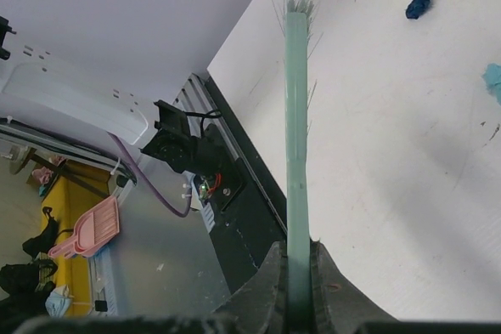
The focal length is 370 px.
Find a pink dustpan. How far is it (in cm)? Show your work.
Pixel: (98, 223)
Opposite edges: (64, 256), (117, 208)
Apparent size = √((117 - 64)² + (256 - 208)²) = 72 px
Real size ≈ 17.7 cm
Depth = focal length × real size / apparent size = 370 × 17.7 / 72 = 91.0 cm
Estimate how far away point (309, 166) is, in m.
0.52
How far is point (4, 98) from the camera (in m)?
0.72
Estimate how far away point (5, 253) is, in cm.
266.1
